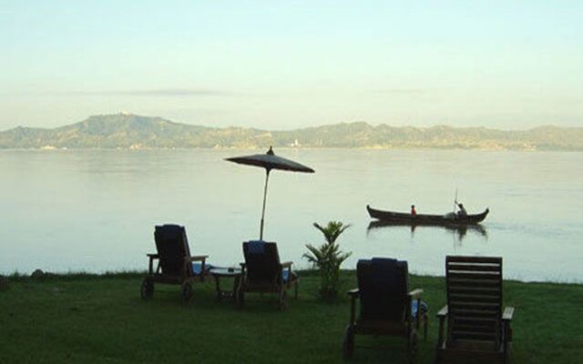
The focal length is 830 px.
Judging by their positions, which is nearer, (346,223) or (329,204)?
(346,223)

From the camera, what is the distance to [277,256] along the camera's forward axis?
1138 centimetres

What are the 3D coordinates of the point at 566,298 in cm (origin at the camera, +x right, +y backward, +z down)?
(428, -1292, 181)

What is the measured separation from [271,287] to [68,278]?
4926mm

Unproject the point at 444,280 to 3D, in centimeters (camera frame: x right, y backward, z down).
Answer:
(285, -1546, 184)

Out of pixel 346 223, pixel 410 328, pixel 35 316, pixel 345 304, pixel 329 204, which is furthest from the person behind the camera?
pixel 329 204

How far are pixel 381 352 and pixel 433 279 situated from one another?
695 cm

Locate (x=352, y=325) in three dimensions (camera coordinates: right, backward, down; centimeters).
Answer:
(62, -845, 146)

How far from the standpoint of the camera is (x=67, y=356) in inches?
303

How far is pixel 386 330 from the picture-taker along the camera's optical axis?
836cm

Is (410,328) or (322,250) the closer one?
(410,328)

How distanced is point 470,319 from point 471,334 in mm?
146

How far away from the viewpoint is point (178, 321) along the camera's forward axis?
10234 mm

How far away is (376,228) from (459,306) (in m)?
43.0

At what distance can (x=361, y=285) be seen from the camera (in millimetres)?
8602

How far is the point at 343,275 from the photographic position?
16.2 meters

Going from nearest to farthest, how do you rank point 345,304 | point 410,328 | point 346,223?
1. point 410,328
2. point 345,304
3. point 346,223

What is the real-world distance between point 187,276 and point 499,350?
17.9ft

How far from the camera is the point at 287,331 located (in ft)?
32.4

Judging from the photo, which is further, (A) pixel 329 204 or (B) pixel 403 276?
(A) pixel 329 204

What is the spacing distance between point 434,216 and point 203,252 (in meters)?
22.4

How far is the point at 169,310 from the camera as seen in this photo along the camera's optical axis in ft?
36.6

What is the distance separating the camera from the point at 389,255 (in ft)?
123
